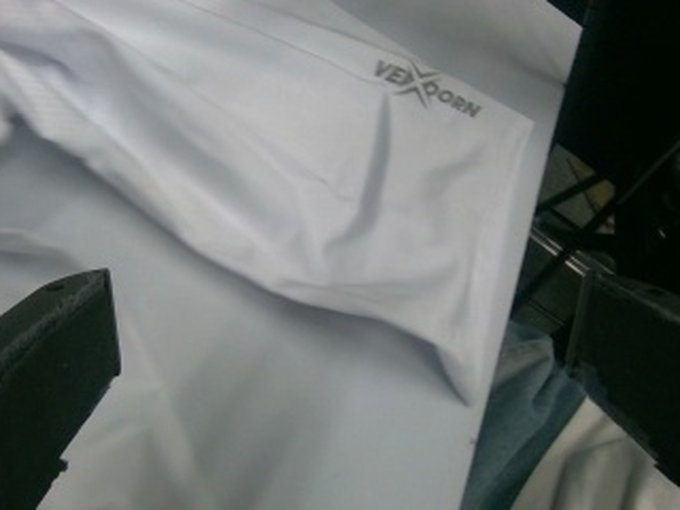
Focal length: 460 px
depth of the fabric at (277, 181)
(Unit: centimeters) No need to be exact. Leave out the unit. 20
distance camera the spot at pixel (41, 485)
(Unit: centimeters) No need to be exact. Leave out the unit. 6
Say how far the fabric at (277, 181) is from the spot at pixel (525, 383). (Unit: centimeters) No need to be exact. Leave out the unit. 22
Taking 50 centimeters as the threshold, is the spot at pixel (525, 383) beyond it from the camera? no
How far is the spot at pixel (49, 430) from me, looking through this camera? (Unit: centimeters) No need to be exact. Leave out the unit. 6
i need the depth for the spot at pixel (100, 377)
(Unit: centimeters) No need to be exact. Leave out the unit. 8
